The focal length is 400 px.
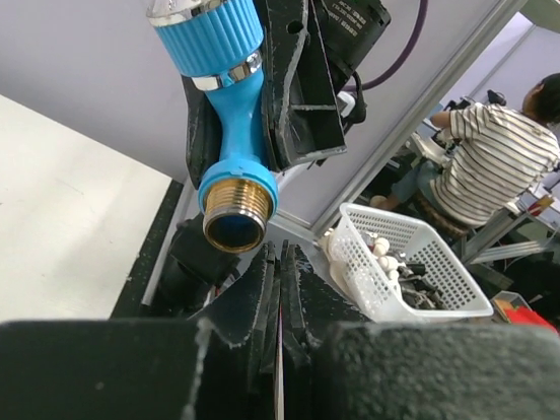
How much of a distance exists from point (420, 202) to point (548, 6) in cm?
161.6

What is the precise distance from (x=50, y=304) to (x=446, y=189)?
1.889 metres

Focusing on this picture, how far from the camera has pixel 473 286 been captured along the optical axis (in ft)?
2.931

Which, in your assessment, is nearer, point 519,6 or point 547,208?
point 519,6

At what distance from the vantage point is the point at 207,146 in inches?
6.41

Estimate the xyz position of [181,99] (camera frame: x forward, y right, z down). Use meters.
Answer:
(0.702, -0.174, -0.194)

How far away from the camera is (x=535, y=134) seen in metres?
1.684

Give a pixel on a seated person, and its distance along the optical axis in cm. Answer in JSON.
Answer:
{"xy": [497, 158], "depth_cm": 174.1}

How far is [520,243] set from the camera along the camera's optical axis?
9.369ft

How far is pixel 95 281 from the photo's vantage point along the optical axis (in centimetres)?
50.4

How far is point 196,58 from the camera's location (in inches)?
5.92

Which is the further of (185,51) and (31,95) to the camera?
(31,95)

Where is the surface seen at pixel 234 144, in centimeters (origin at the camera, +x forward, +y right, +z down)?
(15.9, -1.8, -2.6)

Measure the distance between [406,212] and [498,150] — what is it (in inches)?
27.58

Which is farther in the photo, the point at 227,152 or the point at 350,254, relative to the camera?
the point at 350,254

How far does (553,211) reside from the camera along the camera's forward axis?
9.211ft

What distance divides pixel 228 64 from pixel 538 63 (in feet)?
12.654

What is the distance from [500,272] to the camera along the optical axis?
303.7cm
